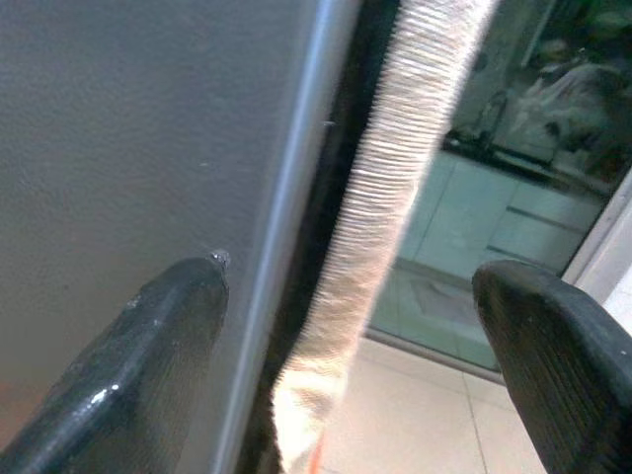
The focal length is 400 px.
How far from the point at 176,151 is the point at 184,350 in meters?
0.06

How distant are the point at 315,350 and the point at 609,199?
1.12m

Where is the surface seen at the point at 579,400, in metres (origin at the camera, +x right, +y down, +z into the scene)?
(0.040, 0.024, 0.063)

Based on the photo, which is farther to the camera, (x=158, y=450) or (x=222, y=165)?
(x=222, y=165)

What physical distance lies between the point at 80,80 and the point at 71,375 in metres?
0.08

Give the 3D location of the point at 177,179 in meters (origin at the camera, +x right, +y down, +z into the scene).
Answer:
(-0.040, -0.018, 0.111)

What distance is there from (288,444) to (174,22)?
0.15m

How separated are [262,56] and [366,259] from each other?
0.217ft

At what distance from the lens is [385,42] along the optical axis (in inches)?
3.91

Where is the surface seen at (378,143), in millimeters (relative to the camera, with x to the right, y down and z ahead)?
(16, -27, 110)

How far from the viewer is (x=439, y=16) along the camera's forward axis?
3.85 inches

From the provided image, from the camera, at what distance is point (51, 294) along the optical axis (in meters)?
0.14

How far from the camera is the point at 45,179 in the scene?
117mm

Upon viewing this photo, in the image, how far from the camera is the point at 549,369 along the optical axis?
70 millimetres

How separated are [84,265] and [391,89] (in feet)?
0.35

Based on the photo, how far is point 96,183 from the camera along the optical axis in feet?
0.38

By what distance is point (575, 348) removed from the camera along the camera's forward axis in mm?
64

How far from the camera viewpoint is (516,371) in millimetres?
81

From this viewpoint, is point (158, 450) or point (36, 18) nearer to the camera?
point (158, 450)

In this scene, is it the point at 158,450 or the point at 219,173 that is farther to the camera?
the point at 219,173

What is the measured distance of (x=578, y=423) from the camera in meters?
0.06
